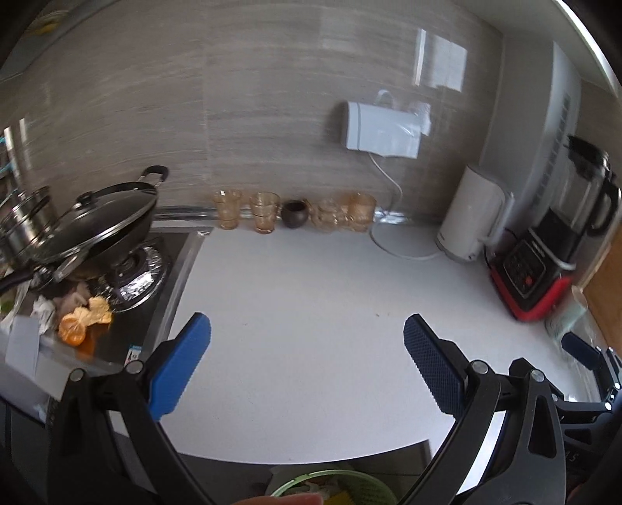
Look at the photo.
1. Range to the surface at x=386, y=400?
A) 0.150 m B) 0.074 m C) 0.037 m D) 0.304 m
D
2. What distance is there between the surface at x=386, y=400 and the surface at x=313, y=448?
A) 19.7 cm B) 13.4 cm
B
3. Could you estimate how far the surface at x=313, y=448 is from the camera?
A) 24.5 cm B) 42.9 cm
A
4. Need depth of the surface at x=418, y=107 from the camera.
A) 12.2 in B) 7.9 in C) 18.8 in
C
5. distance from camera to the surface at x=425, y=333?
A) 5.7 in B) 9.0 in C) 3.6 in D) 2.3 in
C
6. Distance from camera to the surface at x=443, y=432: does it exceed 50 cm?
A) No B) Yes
A
